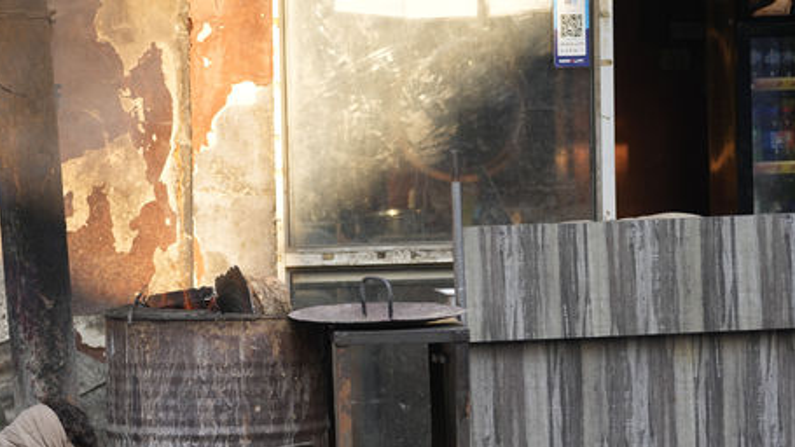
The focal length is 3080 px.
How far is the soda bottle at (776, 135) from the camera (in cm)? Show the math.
Edges: (773, 104), (775, 160)
Actual size ≈ 36.8 cm
Apparent size = √((775 − 773)² + (160 − 104)²) = 56 px
Depth = focal length × actual size ÷ apparent size = 3080 × 36.8 ÷ 56 = 2024.0 cm
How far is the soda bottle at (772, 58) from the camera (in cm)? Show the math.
Edges: (772, 39), (772, 77)
Actual size ≈ 24.8 cm
Apparent size = 77 − 39 = 38 px
Depth = focal length × actual size ÷ apparent size = 3080 × 24.8 ÷ 38 = 2010.1 cm
